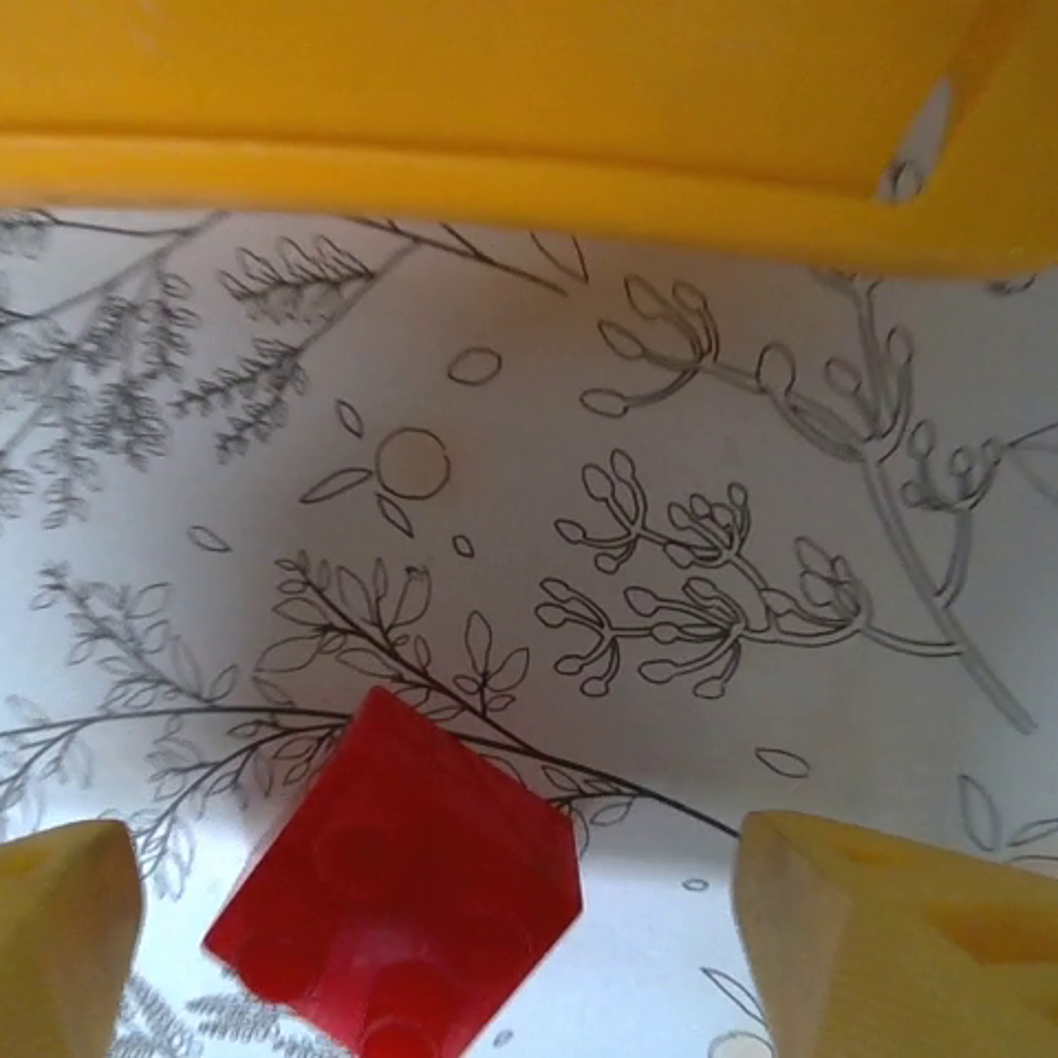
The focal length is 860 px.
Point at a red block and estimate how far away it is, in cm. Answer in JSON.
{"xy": [395, 882], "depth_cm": 9.1}
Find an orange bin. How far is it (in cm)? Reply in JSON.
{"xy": [378, 109], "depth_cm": 6.5}
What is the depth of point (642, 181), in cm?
6.7
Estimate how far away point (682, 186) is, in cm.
6.7
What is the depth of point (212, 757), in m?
0.11
